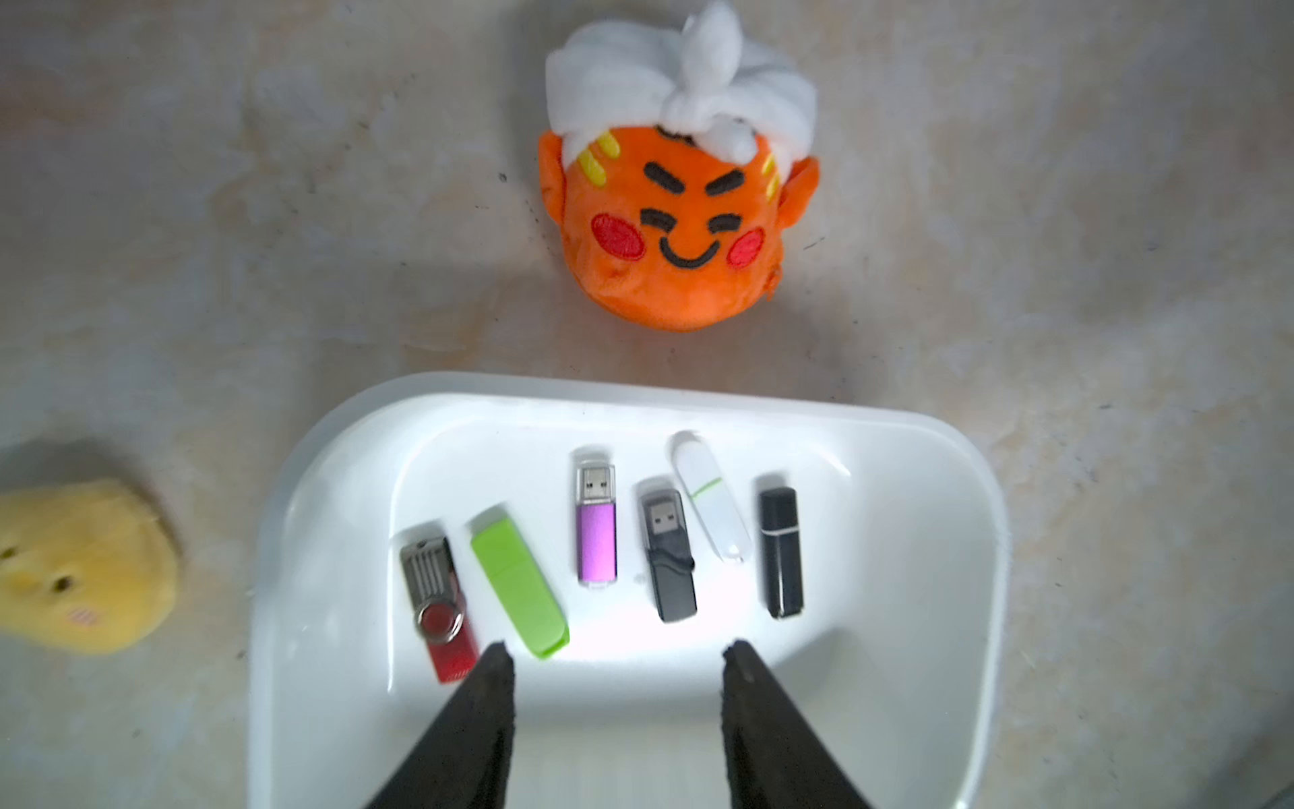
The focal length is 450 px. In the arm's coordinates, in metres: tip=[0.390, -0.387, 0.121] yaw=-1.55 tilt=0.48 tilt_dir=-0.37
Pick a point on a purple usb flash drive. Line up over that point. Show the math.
Purple usb flash drive: at (595, 507)
Going straight down, the gripper lands at: (592, 530)
Error right in the image ≈ 0.002 m
Error up in the image ≈ 0.008 m
Image right, in the arm's axes = (cos(yaw), sin(yaw)) = (cos(-1.55), sin(-1.55)) = (0.021, -1.000)
Image up, in the arm's axes = (-sin(yaw), cos(yaw)) = (1.000, 0.021)
Move = error right · image right + error up · image up = 0.002 · (0.021, -1.000) + 0.008 · (1.000, 0.021) = (0.008, -0.002) m
Goal = tip + move = (0.390, -0.387) + (0.008, -0.002) = (0.398, -0.389) m
Distance to move = √(0.008² + (-0.002)²) = 0.008 m
Already lined up (within 0.02 m)? 0.008 < 0.02, so yes
